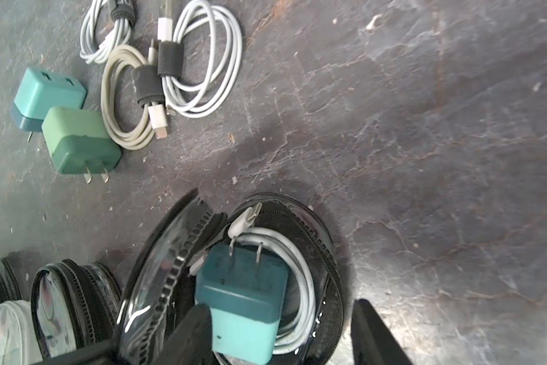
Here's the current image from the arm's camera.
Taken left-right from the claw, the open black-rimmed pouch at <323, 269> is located 2.2 cm to the right.
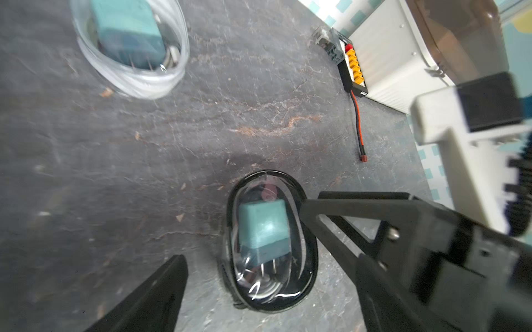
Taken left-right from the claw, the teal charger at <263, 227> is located 0.4 cm to the left.
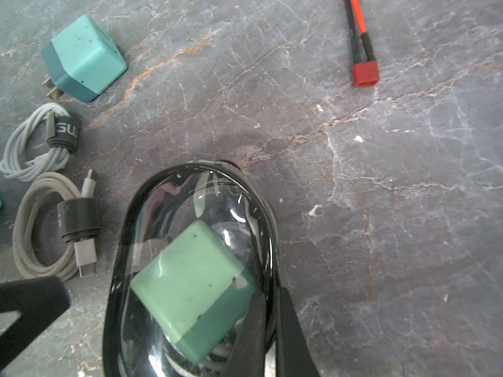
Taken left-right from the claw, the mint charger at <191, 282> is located 3.3 cm to the left.
